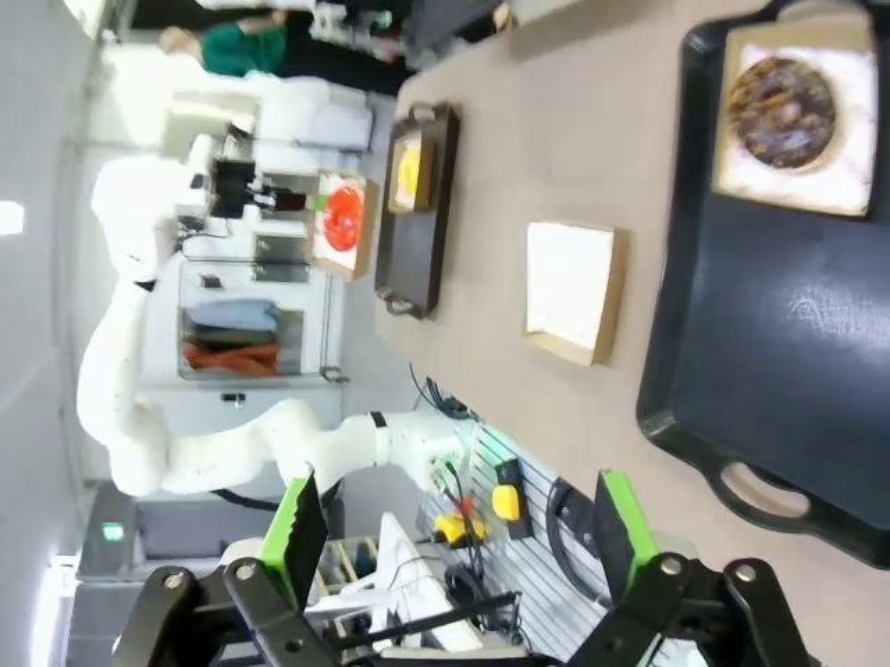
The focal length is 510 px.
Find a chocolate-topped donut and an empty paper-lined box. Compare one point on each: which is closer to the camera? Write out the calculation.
Chocolate-topped donut: at (782, 91), depth ≈ 27.6 cm
Empty paper-lined box: at (570, 285), depth ≈ 55.1 cm
Depths: 27.6 < 55.1
Closer: chocolate-topped donut
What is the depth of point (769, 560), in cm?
32.7
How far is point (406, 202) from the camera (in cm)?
91.6
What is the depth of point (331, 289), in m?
4.173
